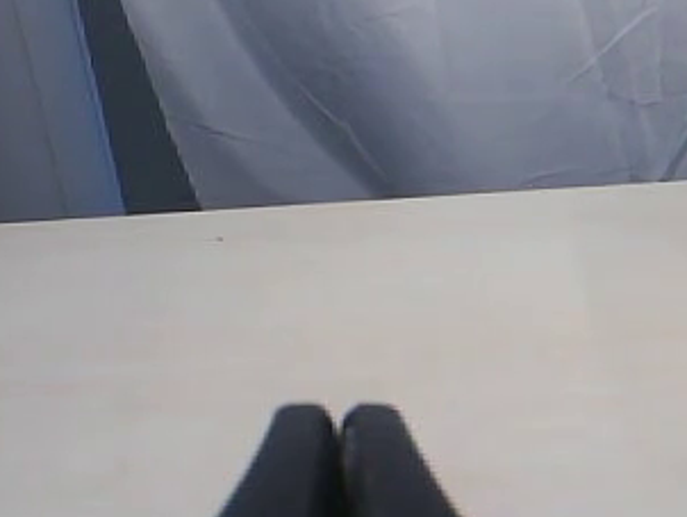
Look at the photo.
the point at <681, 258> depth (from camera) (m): 0.62
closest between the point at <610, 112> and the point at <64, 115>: point at <610, 112>
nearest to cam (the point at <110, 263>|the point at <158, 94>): point at <110, 263>
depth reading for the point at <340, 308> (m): 0.61
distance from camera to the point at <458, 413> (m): 0.51
